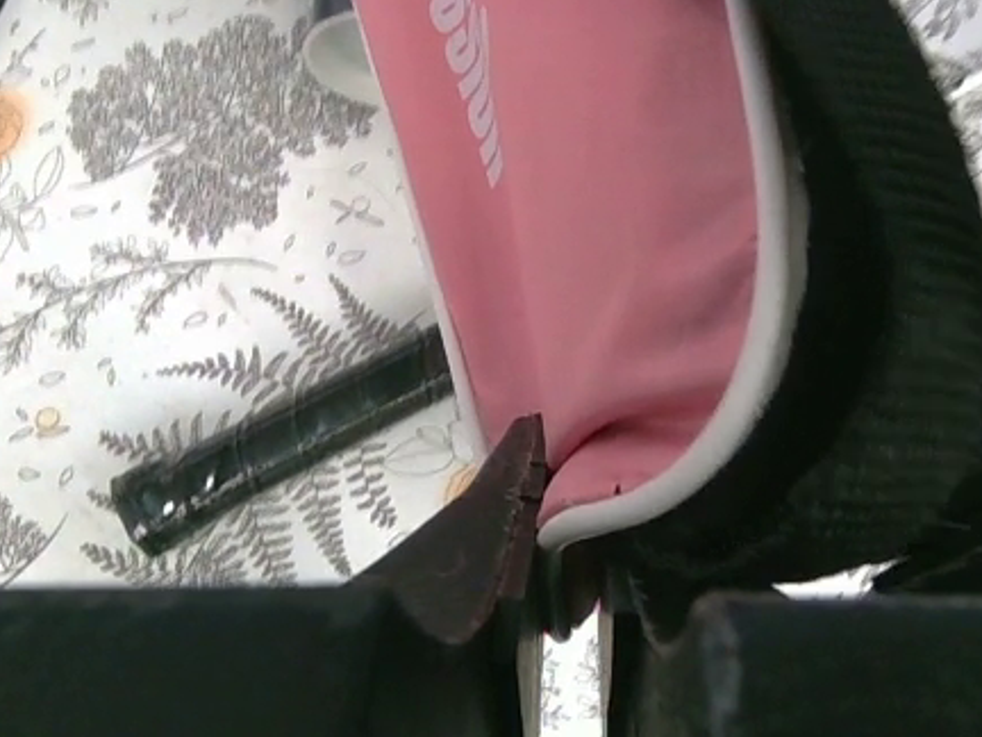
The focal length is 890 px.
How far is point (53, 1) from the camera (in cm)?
34.2
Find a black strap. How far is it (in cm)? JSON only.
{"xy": [880, 478], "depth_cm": 7.5}
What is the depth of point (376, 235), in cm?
33.5
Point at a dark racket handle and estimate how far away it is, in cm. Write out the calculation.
Position in the image: (167, 499)
Endpoints: (271, 408), (301, 469)
Apparent size = √((301 − 271)² + (469 − 408)²) = 68 px
Real size ≈ 2.3 cm
Distance = focal length × real size / apparent size = 890 × 2.3 / 68 = 30.1 cm
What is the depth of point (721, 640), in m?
0.040
